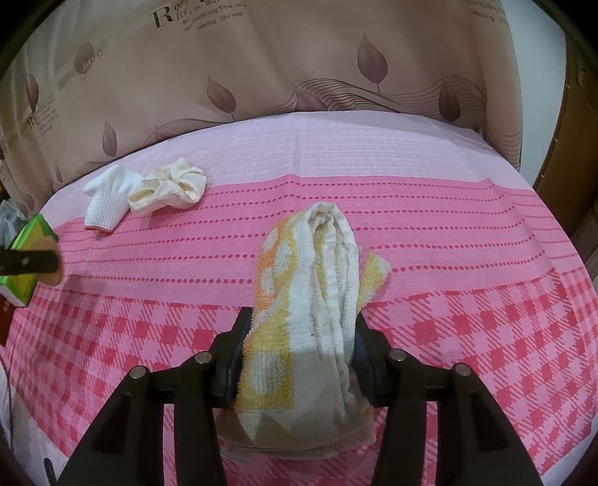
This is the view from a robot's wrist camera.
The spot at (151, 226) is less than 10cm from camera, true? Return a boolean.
False
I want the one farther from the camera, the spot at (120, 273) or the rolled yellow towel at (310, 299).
spot at (120, 273)
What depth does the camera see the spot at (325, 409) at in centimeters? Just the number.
6.7
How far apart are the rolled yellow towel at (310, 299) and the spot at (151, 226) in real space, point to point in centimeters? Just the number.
18.5
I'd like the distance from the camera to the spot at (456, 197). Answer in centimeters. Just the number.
18.2
